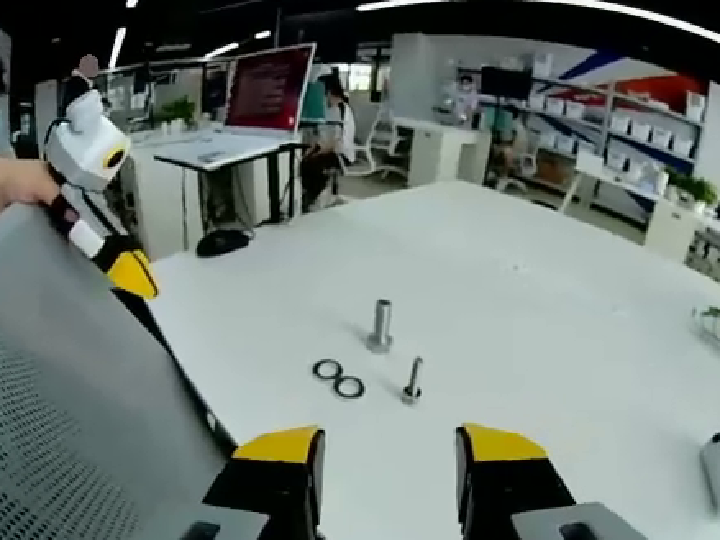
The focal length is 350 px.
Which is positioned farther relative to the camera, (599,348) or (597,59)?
(597,59)

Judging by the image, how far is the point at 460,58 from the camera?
5.124 metres

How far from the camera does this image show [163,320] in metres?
0.446

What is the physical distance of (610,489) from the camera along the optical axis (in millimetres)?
227

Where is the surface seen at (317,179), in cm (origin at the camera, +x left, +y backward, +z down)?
(33.9, -266.8, -71.2)

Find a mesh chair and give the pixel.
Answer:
(22, 424)

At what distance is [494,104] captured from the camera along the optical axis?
3807 mm

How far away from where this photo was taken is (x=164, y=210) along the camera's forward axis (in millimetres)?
1966

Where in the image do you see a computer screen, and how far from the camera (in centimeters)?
(269, 86), 80.1 centimeters

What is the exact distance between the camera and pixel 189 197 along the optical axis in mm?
2050

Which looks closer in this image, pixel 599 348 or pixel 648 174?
pixel 599 348

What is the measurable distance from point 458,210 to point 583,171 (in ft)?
7.276

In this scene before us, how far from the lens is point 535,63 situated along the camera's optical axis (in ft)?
14.257

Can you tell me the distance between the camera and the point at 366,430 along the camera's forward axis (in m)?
0.318

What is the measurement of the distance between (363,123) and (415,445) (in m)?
3.071

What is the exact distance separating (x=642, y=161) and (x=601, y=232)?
4.380 m

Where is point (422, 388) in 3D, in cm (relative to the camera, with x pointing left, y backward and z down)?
(-7.0, -37.3, 13.4)

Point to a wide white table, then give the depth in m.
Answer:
(596,325), 0.482 m

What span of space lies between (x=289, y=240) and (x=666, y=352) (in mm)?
762

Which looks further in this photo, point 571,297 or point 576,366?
point 571,297
